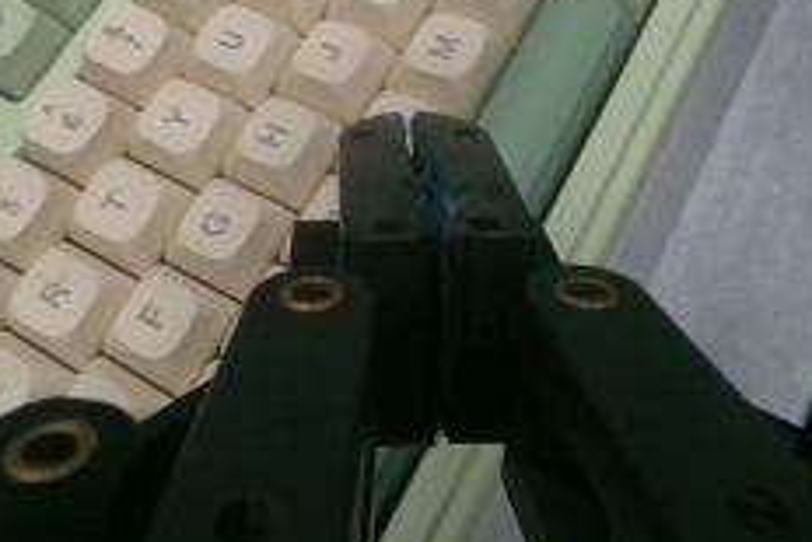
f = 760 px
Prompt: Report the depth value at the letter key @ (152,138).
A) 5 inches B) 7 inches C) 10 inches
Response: B) 7 inches

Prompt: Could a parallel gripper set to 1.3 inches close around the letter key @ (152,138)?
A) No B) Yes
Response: B) Yes

